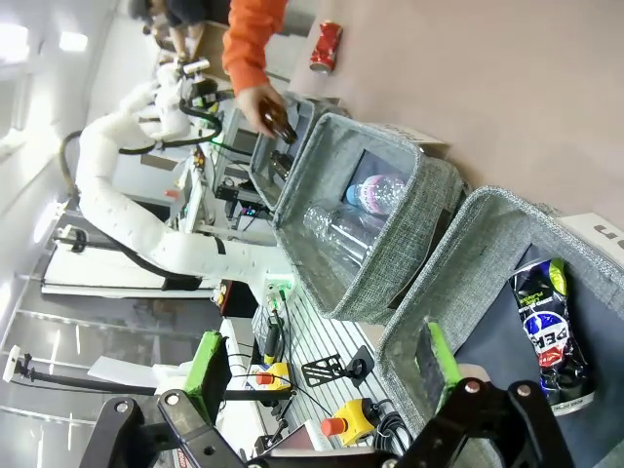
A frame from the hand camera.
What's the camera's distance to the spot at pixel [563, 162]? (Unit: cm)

28.2 cm.

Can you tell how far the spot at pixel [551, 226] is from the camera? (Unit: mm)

220 mm.

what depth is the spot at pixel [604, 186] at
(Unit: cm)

24.0 cm.

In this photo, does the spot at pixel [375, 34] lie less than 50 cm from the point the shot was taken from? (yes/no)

No.

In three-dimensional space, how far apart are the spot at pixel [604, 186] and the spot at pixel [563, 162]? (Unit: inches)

2.1 in.

